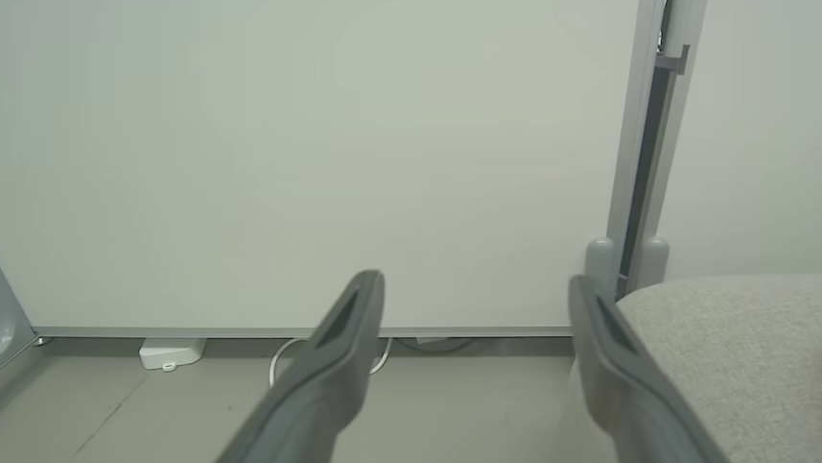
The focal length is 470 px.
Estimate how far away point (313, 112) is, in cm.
59.7
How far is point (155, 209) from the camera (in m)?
0.661
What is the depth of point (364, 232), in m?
0.681
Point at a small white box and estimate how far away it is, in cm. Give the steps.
Location: (165, 353)
Opposite edges: (140, 354), (201, 354)
Apparent size = 201 - 140 = 61 px
Physical size ≈ 9.9 cm
Distance = focal length * physical size / apparent size = 470 * 9.9 / 61 = 76.3 cm
